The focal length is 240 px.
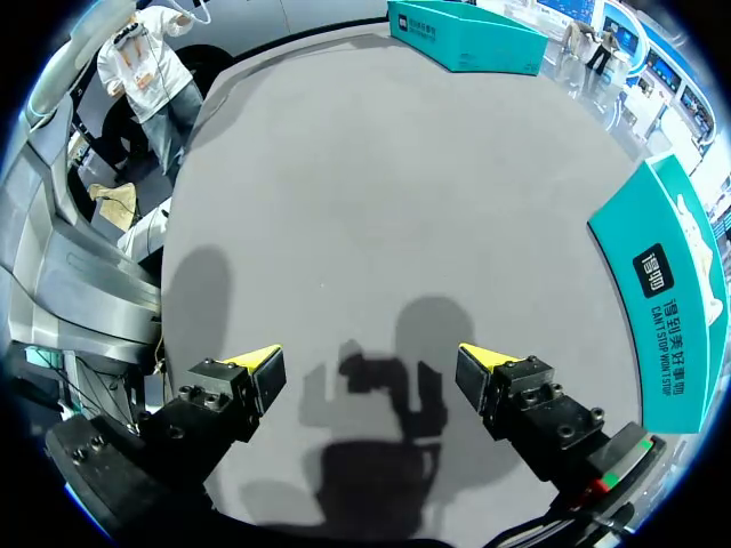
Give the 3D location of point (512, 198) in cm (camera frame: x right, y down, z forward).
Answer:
(17.6, -8.1, 25.8)

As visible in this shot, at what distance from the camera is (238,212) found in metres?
0.29

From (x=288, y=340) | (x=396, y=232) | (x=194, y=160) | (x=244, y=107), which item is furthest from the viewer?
(x=244, y=107)

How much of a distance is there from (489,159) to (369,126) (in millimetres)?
182

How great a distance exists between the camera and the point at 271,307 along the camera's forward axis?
0.780 ft

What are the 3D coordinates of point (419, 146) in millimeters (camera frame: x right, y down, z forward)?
(66, -159, 299)

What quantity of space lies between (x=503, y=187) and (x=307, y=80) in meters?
0.47

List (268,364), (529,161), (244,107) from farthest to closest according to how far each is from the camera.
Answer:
(244,107)
(529,161)
(268,364)

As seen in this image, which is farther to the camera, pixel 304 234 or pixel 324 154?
pixel 324 154

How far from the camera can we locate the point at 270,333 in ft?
0.75

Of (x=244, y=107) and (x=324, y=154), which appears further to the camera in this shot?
(x=244, y=107)

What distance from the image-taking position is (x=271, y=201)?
289mm

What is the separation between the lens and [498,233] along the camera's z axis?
0.797 feet

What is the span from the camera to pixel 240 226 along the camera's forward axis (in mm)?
281

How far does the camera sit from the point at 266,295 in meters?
0.24

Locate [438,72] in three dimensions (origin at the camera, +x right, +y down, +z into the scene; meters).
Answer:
(0.144, -0.411, 0.387)

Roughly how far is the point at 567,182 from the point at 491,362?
0.34m

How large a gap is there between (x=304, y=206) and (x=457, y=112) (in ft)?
0.95

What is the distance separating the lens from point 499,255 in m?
0.23

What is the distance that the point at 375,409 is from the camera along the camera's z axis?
0.632ft

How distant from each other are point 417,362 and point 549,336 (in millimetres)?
147

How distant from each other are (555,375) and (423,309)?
168 mm

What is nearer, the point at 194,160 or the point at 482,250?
the point at 482,250
